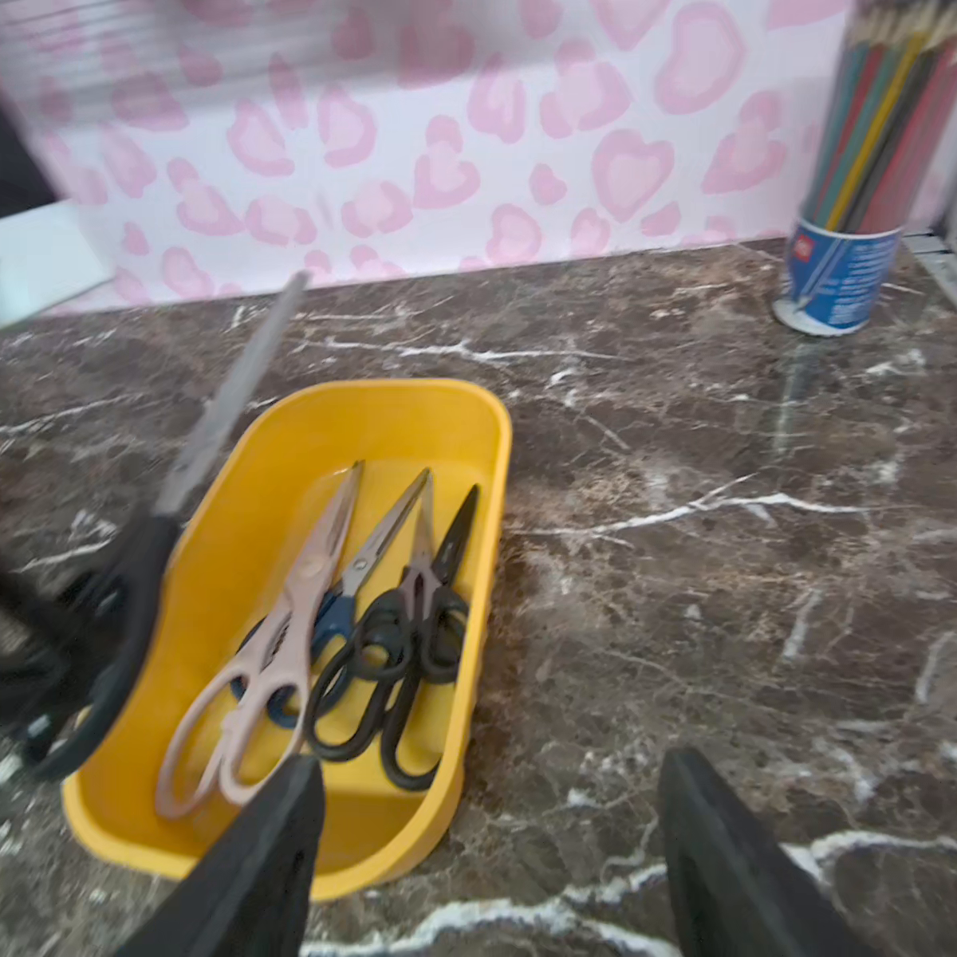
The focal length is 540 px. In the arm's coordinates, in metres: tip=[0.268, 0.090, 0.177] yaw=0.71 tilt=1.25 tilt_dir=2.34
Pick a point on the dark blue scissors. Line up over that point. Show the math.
Dark blue scissors: pixel (340, 603)
Spot straight below the gripper: (552, 931)
Gap right in the picture ~ -0.108 m
Gap up in the picture ~ 0.137 m
Picture right, in the arm's axes = (cos(yaw), sin(yaw)) = (cos(0.71), sin(0.71)) = (0.758, 0.652)
Picture up, in the arm's axes = (-sin(yaw), cos(yaw)) = (-0.652, 0.758)
Move = gap right * picture right + gap up * picture up = -0.108 * (0.758, 0.652) + 0.137 * (-0.652, 0.758) = (-0.171, 0.033) m
Target = tip + move = (0.268, 0.090) + (-0.171, 0.033) = (0.097, 0.123) m
Distance to move = sqrt((-0.171)**2 + 0.033**2) = 0.174 m
Lined up already (within 0.02 m)? 0.174 >= 0.02, so no
